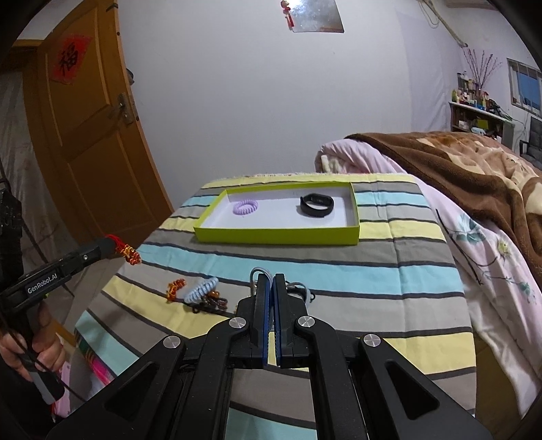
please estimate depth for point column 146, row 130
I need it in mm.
approx. 1175mm
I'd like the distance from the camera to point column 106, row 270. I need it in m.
approx. 1.18m
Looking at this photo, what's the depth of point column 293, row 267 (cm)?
approx. 29cm
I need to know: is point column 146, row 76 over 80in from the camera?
no
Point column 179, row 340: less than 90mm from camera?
yes
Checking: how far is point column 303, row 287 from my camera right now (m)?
approx. 0.25m
